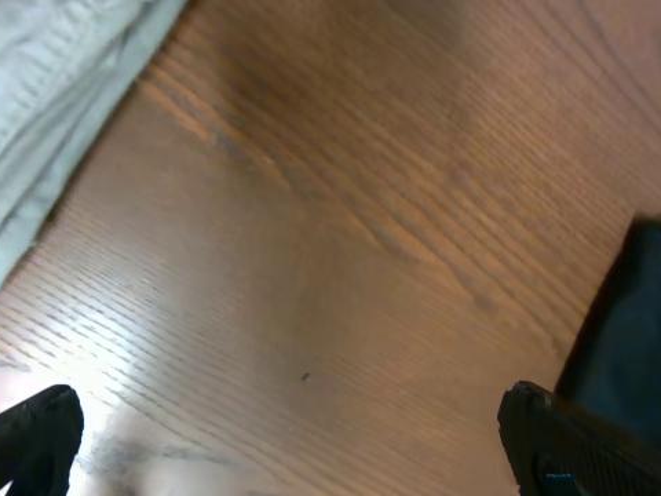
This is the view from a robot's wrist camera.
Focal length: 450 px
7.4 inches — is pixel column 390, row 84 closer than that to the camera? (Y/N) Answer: N
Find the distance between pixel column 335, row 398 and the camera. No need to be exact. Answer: It's roughly 13 inches from the lens.
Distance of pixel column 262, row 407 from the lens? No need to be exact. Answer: I'd estimate 12 inches.
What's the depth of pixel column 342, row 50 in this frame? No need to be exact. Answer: Somewhere near 12 inches.
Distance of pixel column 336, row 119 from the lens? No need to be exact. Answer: Close to 12 inches.
